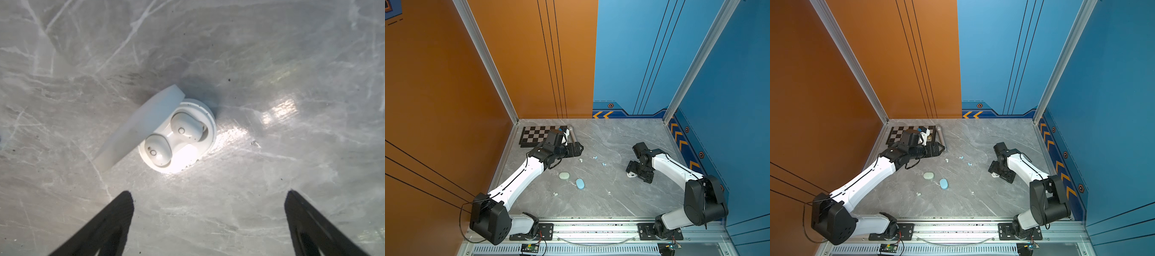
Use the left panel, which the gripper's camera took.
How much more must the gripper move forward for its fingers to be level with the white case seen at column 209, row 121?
Roughly 0.027 meters.
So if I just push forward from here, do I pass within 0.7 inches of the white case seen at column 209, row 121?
No
